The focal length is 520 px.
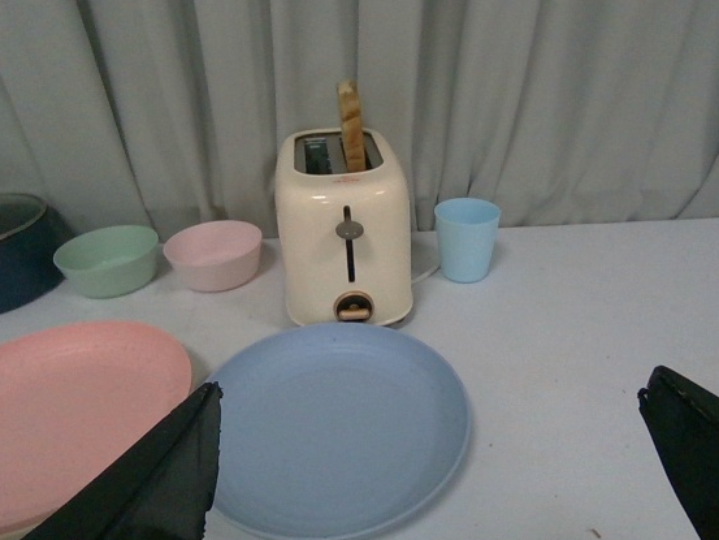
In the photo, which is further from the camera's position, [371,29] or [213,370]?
[371,29]

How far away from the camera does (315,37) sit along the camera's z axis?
0.587 metres

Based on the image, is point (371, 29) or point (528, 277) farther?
point (528, 277)

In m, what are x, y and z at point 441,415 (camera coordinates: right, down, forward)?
(0.069, 0.123, 0.434)

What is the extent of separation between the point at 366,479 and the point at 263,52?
0.475 metres

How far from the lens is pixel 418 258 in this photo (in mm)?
683

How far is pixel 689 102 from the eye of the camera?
0.640 meters

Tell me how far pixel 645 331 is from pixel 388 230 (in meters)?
0.299

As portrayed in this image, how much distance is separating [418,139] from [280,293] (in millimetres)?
258

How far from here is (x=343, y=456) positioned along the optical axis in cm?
41.0

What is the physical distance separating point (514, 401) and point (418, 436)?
9.9cm

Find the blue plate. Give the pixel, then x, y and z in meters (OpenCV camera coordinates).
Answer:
(329, 426), at (-0.025, 0.132, 0.437)

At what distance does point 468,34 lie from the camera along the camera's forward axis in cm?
57.7

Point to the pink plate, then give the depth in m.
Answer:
(57,411), 0.465 m

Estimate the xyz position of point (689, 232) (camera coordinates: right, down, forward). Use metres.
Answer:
(0.472, -0.054, 0.724)

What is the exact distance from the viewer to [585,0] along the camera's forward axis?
1.891 feet

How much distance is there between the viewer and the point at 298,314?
0.538 metres

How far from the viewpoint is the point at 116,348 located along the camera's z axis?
52.9cm

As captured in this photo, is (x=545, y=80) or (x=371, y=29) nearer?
(x=371, y=29)
